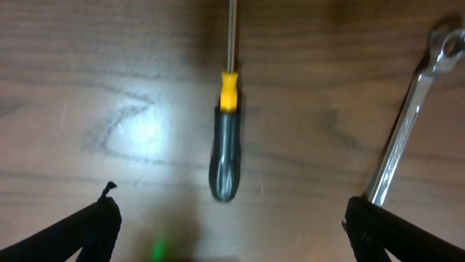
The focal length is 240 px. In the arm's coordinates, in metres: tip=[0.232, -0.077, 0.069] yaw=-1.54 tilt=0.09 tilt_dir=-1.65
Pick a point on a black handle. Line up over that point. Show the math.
Black handle: at (225, 164)
Going straight down, the gripper lands at: (221, 138)
Error right in the image ~ 0.002 m
Error up in the image ~ -0.020 m
Image right, in the arm's axes = (cos(yaw), sin(yaw)) = (cos(-1.54), sin(-1.54)) = (0.031, -1.000)
Image up, in the arm's axes = (-sin(yaw), cos(yaw)) = (1.000, 0.031)
Move = error right * image right + error up * image up = 0.002 * (0.031, -1.000) + (-0.020) * (1.000, 0.031) = (-0.020, -0.003) m
Goal = tip + move = (0.232, -0.077) + (-0.020, -0.003) = (0.212, -0.080) m
Length of the move = sqrt((-0.020)**2 + (-0.003)**2) = 0.02022 m
Lined up already (within 0.02 m)? 0.02022 >= 0.02, so no
